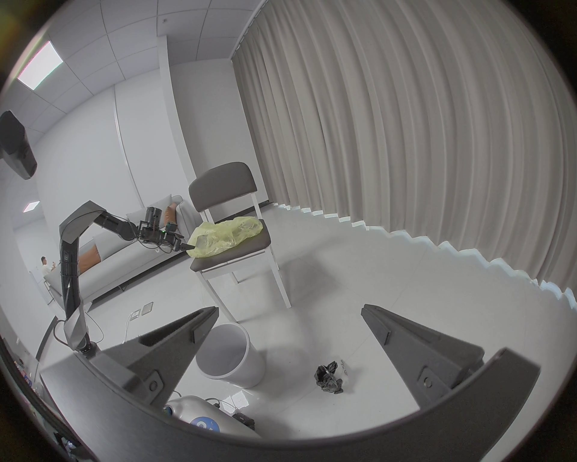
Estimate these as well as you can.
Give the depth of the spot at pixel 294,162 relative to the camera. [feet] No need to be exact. As far as I can tell, the spot at pixel 294,162 is 6 ft from the camera.
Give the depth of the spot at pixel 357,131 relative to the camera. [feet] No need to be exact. As far as I can tell, the spot at pixel 357,131 is 3 ft from the camera.
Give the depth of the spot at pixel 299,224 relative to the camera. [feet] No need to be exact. As far as I can tell, the spot at pixel 299,224 is 6 ft from the camera.
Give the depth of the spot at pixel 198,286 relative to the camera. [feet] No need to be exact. As far as I can tell, the spot at pixel 198,286 is 4 ft from the camera.
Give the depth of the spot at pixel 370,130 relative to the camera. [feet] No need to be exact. As far as I can tell, the spot at pixel 370,130 is 3 ft from the camera.
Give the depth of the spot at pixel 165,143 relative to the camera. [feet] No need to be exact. As far as I can tell, the spot at pixel 165,143 is 6 ft from the camera.
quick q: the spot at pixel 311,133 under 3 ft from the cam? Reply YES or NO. NO
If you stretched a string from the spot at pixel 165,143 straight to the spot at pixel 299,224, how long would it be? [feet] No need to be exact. The segment joining the spot at pixel 165,143 and the spot at pixel 299,224 has a length of 7 ft.
